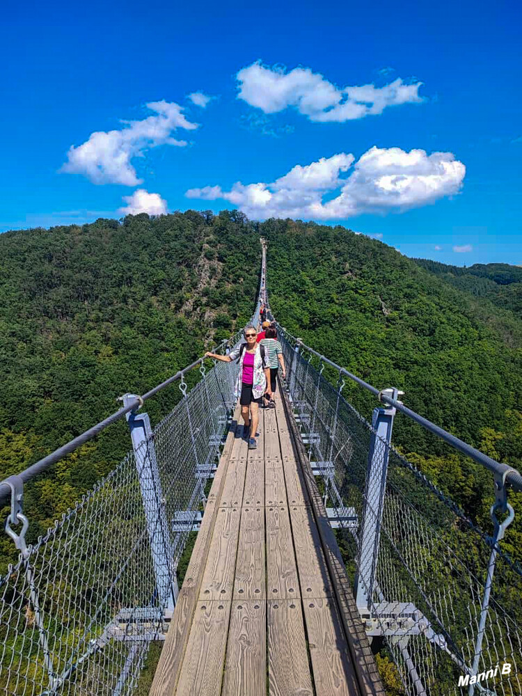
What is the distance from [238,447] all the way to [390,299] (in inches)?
2120

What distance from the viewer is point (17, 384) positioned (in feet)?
115

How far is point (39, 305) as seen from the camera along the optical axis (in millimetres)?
55219

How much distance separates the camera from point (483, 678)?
4.57 ft

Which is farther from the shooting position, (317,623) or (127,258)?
(127,258)

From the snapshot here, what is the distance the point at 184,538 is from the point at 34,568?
1953 millimetres

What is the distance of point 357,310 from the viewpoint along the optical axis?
5306 centimetres

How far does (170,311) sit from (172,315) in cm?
178

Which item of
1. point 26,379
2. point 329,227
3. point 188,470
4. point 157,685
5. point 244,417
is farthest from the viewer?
point 329,227

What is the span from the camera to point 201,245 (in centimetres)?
6850

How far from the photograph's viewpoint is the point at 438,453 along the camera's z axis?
93.9 ft

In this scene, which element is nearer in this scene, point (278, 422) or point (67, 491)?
point (278, 422)

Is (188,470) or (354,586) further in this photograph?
(188,470)

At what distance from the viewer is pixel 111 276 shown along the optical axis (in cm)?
6347

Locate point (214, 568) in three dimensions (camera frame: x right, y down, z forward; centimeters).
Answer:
(-31, 143, 249)

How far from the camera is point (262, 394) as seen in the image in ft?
13.8

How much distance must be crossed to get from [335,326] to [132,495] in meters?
45.8

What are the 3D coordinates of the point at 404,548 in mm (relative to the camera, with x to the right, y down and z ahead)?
(825, 1158, 2209)

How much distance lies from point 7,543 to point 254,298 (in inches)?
1626

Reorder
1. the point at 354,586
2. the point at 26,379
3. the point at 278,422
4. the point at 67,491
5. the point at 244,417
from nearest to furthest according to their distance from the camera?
the point at 354,586 → the point at 244,417 → the point at 278,422 → the point at 67,491 → the point at 26,379

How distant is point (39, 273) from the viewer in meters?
61.0

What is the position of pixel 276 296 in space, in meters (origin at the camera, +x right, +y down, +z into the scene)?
(2.11, -6.99, 51.59)

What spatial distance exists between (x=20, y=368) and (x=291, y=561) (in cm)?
4508
